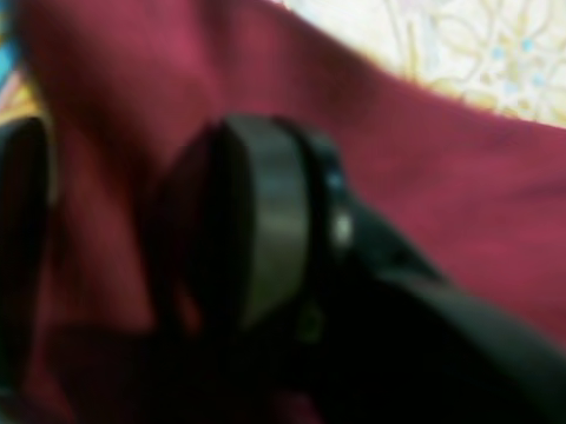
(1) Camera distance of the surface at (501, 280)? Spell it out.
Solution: Fourteen centimetres
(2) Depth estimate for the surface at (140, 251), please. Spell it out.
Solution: Eleven centimetres
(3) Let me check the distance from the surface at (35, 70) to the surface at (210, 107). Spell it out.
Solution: Three centimetres
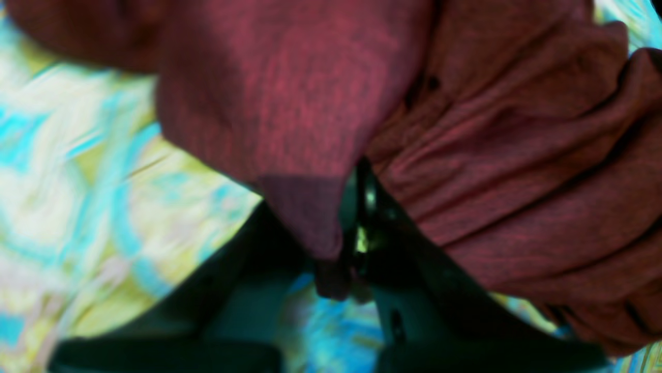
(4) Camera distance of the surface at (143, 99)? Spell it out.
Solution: Ten centimetres
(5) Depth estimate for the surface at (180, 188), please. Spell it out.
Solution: Ten centimetres
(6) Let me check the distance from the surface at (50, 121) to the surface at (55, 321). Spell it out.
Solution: Seven centimetres
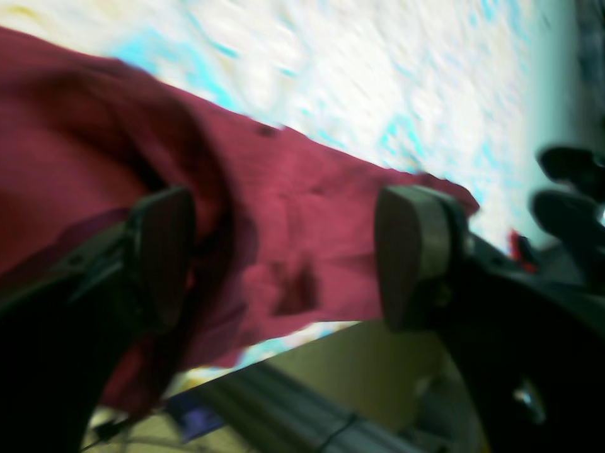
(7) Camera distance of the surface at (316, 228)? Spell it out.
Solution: Twenty-four centimetres
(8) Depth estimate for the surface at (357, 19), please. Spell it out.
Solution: Twenty-nine centimetres
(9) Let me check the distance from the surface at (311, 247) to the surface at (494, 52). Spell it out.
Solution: Forty-nine centimetres
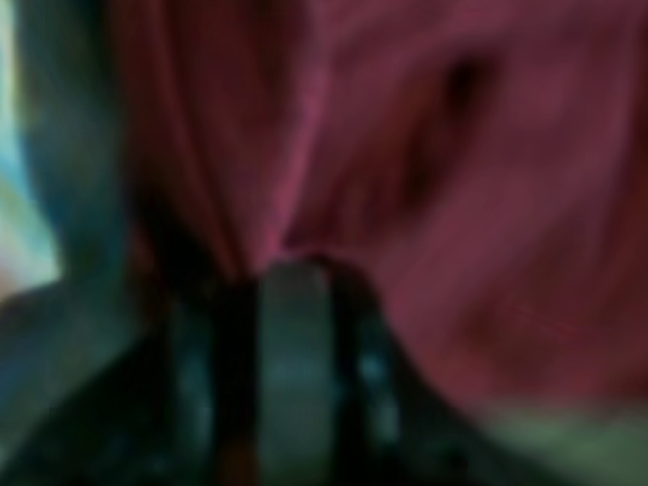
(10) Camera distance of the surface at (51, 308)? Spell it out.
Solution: Fourteen centimetres
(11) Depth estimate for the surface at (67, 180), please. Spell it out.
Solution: Fourteen centimetres
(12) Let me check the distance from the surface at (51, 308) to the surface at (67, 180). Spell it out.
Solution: Two centimetres
